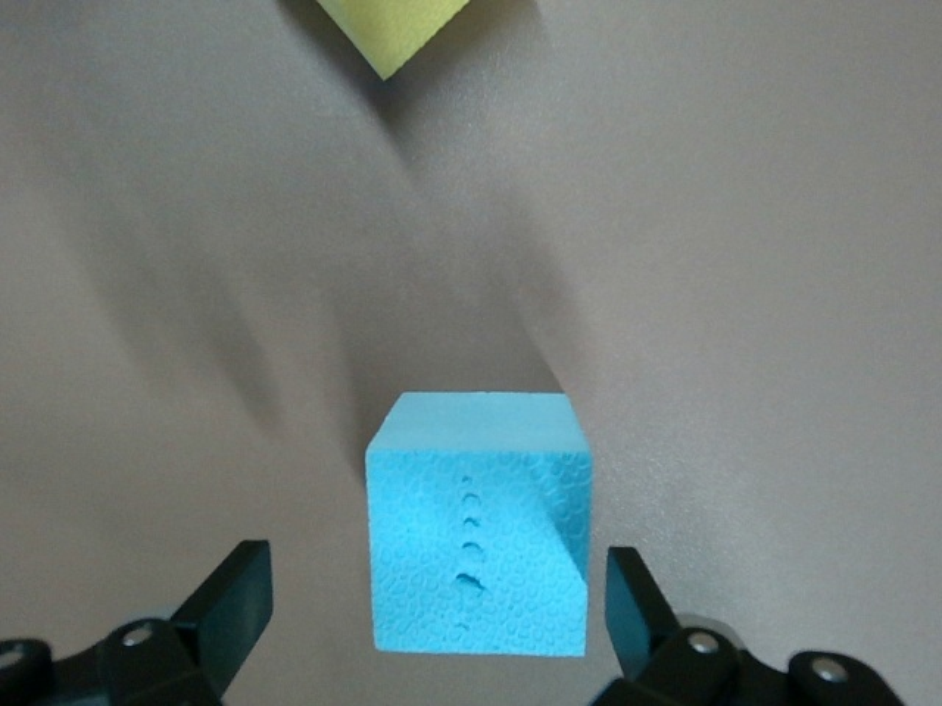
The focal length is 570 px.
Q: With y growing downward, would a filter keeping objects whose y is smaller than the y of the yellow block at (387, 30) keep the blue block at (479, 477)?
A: no
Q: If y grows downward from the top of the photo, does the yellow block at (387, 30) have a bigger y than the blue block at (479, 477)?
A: no
